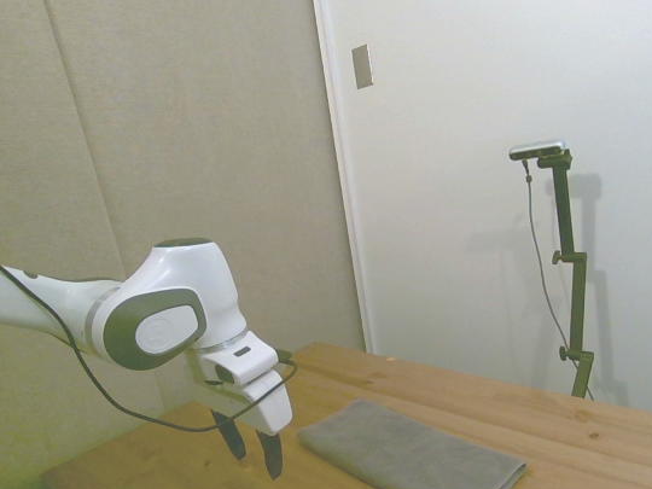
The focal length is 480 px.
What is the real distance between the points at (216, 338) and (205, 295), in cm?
5.9
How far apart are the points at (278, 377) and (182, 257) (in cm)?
18.7
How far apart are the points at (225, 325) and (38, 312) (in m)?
0.201
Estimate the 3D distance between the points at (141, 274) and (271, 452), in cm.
29.1
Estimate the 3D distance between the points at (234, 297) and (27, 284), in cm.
22.0
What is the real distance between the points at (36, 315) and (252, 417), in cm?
27.2
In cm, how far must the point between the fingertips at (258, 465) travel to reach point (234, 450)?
4.5
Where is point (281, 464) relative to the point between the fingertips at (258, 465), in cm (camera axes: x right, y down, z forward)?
4.1, -1.3, -3.0
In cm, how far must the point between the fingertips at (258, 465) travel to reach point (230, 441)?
5.7
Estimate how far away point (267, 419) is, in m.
0.593
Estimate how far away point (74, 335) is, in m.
0.557
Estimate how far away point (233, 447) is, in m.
0.720
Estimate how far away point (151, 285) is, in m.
0.534
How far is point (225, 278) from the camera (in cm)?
59.7
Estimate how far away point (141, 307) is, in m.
0.510
